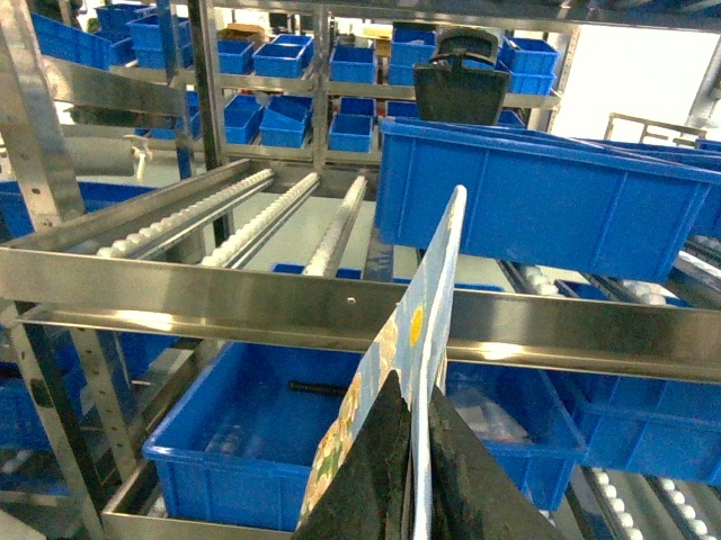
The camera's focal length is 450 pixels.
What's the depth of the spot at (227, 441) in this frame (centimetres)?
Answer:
about 103.7 centimetres
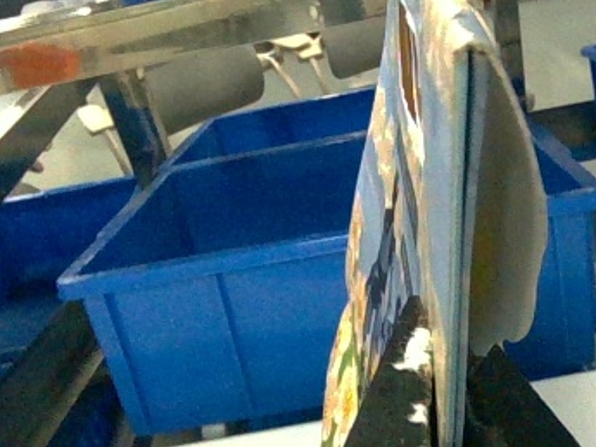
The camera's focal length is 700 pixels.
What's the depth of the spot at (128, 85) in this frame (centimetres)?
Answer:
about 116.0 centimetres
